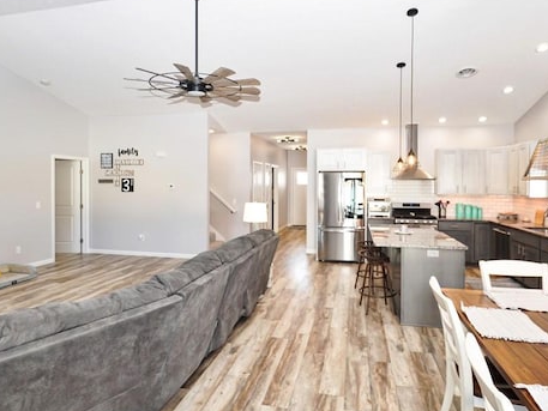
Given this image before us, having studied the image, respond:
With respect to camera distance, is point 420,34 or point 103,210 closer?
point 420,34

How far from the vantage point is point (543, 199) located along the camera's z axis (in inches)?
229

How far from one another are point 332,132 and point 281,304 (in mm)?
4408

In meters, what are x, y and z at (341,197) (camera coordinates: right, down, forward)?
(1.30, -0.17, 6.69)

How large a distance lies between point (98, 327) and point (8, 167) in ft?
18.4

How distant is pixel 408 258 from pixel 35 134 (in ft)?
21.6

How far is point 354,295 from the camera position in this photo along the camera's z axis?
483cm

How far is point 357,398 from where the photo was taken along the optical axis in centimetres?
251

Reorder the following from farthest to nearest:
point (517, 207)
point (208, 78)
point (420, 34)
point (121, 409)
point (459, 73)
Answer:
point (517, 207)
point (459, 73)
point (420, 34)
point (208, 78)
point (121, 409)

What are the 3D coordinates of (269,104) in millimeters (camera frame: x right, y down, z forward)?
(-87, -1896, 6461)

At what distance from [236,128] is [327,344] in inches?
220

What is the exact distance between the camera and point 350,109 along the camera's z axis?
640 centimetres

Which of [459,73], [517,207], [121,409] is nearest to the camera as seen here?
[121,409]

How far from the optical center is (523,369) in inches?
57.2

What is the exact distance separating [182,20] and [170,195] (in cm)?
382

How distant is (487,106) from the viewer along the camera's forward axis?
606 cm

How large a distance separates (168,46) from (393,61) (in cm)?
314

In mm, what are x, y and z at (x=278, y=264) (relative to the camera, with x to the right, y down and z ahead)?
(96, 1128, 6721)

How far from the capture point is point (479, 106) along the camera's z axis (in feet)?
19.9

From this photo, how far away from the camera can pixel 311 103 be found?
629 cm

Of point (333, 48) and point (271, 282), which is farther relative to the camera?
point (271, 282)

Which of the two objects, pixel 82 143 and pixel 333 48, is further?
pixel 82 143

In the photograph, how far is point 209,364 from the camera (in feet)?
9.81
